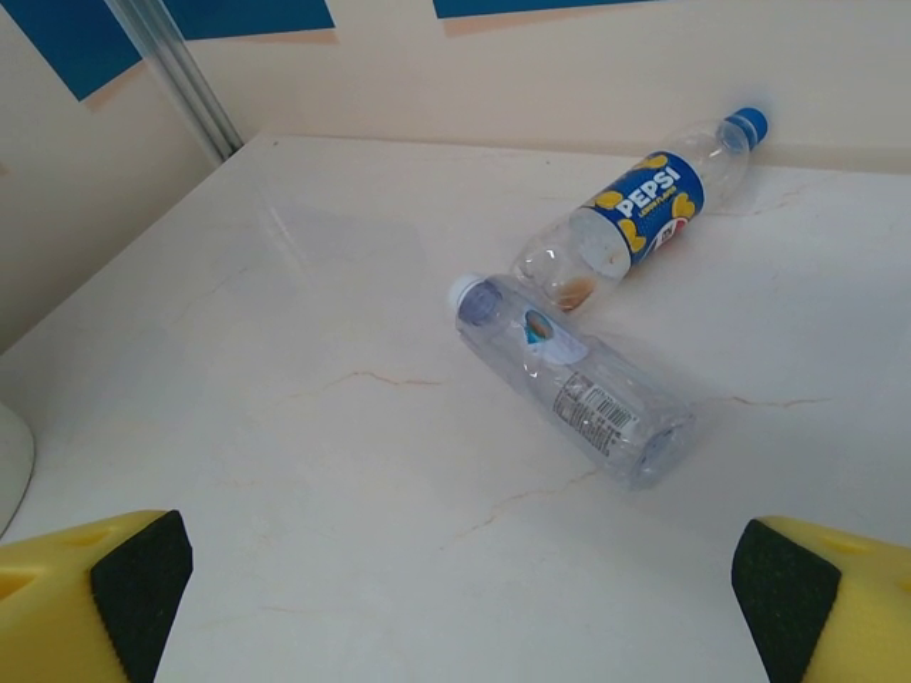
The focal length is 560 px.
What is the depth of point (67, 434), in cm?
46.0
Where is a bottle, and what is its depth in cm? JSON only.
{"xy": [698, 170], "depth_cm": 41.9}
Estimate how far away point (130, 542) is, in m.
0.081
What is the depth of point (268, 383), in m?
0.436
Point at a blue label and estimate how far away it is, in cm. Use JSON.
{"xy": [652, 199], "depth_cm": 37.4}
